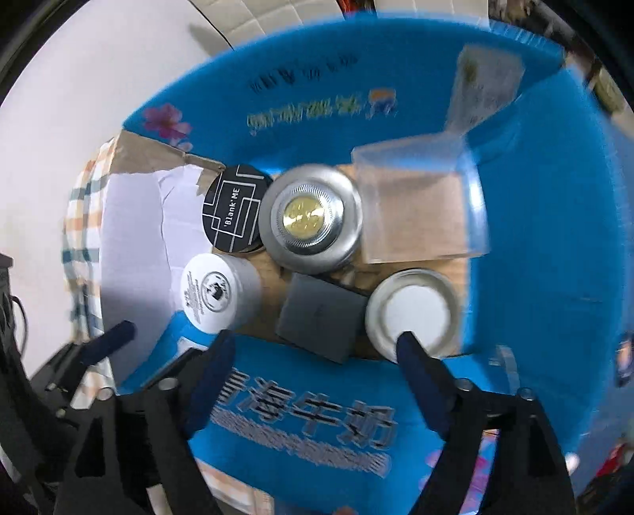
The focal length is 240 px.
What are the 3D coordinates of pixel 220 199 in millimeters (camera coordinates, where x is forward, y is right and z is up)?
(185, -80, 57)

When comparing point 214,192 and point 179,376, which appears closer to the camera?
point 179,376

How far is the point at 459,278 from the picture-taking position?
0.516ft

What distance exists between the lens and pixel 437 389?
7.0cm

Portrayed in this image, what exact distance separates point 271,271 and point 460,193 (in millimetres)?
164

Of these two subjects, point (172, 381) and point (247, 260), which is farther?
point (247, 260)

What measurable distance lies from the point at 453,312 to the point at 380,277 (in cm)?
6.1

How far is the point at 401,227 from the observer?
6.44 inches

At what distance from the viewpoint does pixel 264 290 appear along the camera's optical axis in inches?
8.24

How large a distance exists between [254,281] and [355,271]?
0.265 feet

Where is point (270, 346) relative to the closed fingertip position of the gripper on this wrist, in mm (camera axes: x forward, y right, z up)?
(69, -41, -29)

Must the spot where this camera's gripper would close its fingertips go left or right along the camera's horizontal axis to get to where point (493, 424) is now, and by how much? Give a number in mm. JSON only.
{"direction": "right", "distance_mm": 58}

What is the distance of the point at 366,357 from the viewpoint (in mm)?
182

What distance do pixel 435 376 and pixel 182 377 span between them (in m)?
0.091

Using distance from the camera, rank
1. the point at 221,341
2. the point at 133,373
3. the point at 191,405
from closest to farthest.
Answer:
the point at 191,405 < the point at 221,341 < the point at 133,373

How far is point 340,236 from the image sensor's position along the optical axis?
0.153 meters

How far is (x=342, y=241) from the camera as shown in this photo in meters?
0.154

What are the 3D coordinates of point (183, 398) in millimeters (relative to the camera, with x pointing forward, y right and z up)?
(63, -44, -42)

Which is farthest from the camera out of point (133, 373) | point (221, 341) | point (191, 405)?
point (133, 373)

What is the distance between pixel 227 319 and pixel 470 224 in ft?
0.629

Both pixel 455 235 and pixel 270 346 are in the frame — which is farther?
pixel 270 346

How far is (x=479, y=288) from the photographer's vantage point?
0.155m

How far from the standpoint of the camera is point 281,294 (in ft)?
0.671

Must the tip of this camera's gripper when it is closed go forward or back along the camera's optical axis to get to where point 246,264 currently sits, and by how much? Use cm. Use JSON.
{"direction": "forward", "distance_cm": 6.6}

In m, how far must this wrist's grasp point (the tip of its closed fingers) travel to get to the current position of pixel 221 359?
0.056

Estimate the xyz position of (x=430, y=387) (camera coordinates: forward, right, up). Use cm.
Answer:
(7.4, 4.1, -4.2)

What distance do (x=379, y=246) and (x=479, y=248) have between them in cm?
7.6
